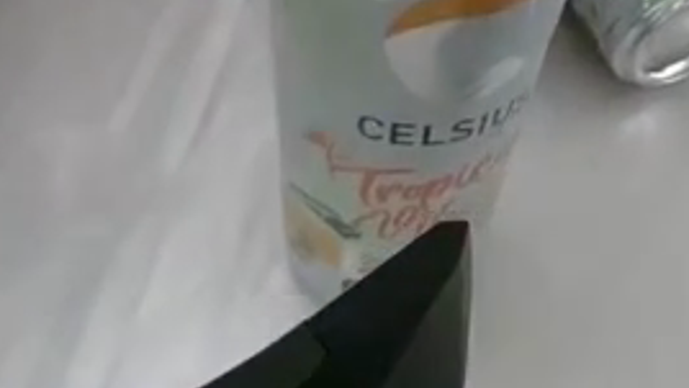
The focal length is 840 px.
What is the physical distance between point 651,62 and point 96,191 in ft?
0.585

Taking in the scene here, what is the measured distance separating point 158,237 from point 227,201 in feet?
0.070

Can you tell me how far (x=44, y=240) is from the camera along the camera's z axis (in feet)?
0.834

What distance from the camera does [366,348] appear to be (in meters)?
0.073

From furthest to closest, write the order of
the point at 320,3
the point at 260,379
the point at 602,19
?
1. the point at 602,19
2. the point at 320,3
3. the point at 260,379

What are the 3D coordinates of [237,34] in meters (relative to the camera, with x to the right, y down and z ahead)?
(-0.035, -0.055, 0.295)

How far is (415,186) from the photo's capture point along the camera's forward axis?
0.172 m

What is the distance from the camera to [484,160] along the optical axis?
170 millimetres

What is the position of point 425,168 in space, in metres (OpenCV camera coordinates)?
(0.016, -0.005, 0.165)

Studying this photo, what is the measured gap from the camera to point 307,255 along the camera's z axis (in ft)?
0.726

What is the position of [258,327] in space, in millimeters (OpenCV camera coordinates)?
(-22, 36, 242)

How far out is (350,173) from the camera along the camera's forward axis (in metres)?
0.172

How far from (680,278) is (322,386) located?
214 millimetres

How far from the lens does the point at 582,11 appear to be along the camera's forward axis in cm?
27.7

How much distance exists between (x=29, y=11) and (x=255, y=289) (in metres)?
0.127

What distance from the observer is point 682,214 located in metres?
0.264

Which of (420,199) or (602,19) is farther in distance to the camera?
(602,19)

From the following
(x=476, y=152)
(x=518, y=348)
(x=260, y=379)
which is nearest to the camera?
(x=260, y=379)

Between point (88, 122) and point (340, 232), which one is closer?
point (340, 232)

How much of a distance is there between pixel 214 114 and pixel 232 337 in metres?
0.075

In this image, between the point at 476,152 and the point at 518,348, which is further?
the point at 518,348

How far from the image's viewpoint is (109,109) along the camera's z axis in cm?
27.8

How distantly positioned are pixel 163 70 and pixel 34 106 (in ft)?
0.126
